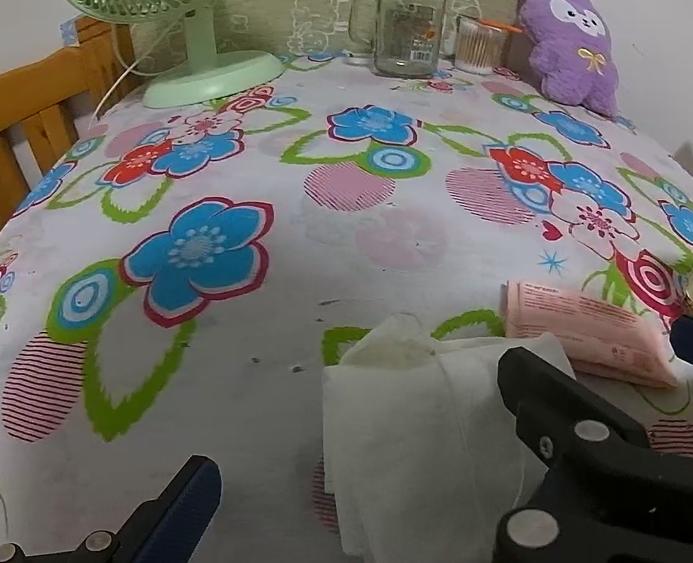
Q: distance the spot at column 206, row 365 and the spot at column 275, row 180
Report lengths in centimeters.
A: roughly 13.3 cm
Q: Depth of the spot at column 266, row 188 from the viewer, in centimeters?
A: roughly 22.9 cm
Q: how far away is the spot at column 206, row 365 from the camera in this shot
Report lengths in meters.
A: roughly 0.144 m
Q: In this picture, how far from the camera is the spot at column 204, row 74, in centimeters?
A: roughly 37.9 cm
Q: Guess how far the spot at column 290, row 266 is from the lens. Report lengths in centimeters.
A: roughly 18.1 cm
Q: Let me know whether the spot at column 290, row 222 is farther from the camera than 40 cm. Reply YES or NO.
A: NO
